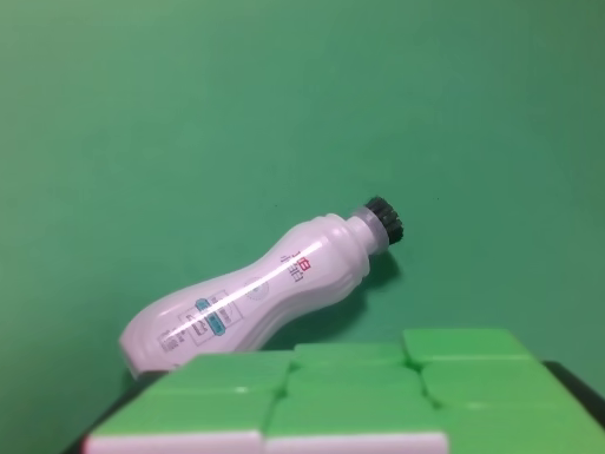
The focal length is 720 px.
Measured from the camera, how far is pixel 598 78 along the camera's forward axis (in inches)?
18.37

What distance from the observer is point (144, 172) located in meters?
0.389

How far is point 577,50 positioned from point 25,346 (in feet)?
1.257

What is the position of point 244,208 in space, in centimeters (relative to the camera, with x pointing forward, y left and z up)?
(38.4, 3.1, 1.0)

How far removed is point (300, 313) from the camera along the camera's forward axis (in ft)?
1.100

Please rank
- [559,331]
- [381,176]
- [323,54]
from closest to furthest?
1. [559,331]
2. [381,176]
3. [323,54]

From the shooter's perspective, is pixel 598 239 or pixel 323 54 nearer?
pixel 598 239

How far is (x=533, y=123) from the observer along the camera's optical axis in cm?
44.0

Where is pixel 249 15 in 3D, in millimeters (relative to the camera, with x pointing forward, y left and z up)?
(462, 34, 135)

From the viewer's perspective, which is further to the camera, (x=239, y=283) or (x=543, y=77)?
(x=543, y=77)

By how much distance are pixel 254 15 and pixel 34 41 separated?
133mm

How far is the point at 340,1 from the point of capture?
479 mm

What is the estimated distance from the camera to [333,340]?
1.147 ft

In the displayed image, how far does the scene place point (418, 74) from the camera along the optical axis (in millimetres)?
451

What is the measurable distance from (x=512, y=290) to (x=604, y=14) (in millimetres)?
243

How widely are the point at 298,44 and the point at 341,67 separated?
32 mm

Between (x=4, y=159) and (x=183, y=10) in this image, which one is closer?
(x=4, y=159)

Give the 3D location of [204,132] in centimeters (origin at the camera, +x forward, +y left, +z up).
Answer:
(40.8, 5.5, 5.3)

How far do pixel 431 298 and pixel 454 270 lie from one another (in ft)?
0.075

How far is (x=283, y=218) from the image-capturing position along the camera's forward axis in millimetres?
383

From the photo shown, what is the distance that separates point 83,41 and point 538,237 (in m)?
0.288

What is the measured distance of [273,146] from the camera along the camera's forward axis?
0.408 metres

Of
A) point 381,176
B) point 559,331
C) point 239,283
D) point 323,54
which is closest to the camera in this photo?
point 239,283
